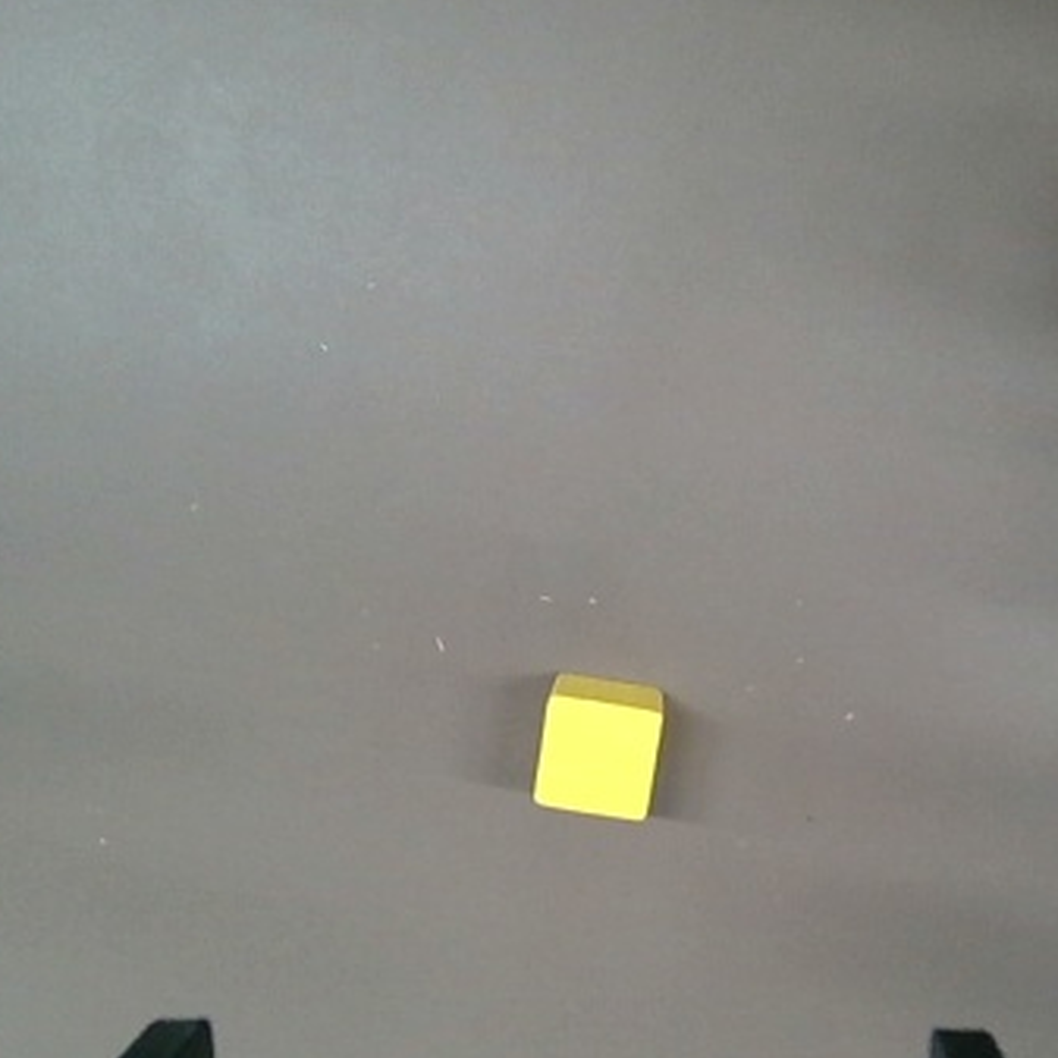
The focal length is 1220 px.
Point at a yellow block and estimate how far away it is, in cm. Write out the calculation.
Position in the image: (604, 723)
Endpoints: (545, 738), (656, 756)
Apparent span = sqrt((656 - 545)**2 + (756 - 738)**2) = 112 px
Actual span ~ 4.9 cm
Distance from the camera = focal length * actual span / apparent span = 1220 * 4.9 / 112 = 53.4 cm
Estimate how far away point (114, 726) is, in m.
0.58
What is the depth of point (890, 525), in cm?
55.6
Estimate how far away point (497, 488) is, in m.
0.56
